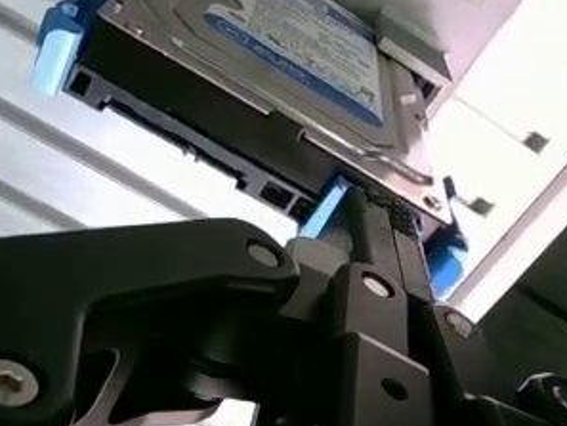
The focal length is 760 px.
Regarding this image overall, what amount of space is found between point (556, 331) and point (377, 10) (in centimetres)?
118.5

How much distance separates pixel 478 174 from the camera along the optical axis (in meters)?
0.357

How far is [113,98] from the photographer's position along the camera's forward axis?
0.186 meters

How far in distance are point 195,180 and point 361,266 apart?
24.8cm

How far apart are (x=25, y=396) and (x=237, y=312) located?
42 millimetres

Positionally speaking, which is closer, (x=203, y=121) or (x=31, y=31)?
(x=203, y=121)

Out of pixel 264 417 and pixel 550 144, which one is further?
pixel 550 144

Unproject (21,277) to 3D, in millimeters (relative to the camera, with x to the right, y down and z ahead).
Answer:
(-30, 8, 89)

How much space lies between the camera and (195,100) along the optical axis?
0.606ft

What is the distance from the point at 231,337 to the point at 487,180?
27.1 centimetres

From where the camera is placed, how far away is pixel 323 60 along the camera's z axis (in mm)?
238

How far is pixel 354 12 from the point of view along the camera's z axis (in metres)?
0.318

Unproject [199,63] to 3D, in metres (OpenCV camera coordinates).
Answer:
(-0.020, -0.035, 0.184)

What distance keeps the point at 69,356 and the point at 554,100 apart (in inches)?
11.92

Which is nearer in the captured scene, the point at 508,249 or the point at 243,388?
the point at 243,388

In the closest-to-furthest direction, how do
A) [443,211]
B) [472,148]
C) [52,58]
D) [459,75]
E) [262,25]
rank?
[52,58] → [443,211] → [262,25] → [459,75] → [472,148]

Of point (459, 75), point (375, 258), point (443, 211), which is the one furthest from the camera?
point (459, 75)

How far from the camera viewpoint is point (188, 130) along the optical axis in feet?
0.620

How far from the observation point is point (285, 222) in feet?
1.241

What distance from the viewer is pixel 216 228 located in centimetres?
11.7

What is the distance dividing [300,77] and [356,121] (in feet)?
0.065

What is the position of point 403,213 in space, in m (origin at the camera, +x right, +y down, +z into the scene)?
(0.026, 0.000, 0.166)

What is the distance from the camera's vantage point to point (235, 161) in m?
0.192
